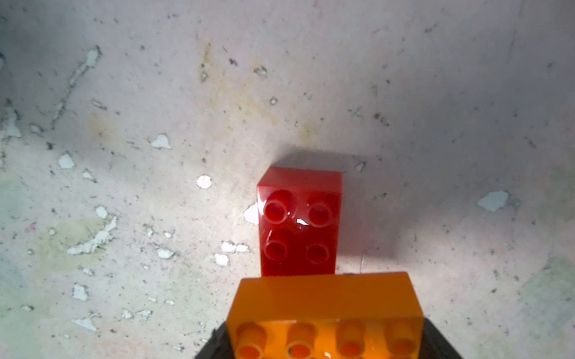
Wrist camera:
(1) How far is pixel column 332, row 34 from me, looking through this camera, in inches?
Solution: 3.7 in.
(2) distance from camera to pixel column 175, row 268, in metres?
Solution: The depth is 0.147 m.
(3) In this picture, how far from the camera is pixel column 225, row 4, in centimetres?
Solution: It's roughly 9.8 cm from the lens.
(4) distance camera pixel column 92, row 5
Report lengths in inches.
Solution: 4.2 in, roughly.
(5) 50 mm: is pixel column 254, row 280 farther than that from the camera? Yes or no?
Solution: Yes.
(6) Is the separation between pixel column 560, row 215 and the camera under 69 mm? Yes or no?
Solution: No.
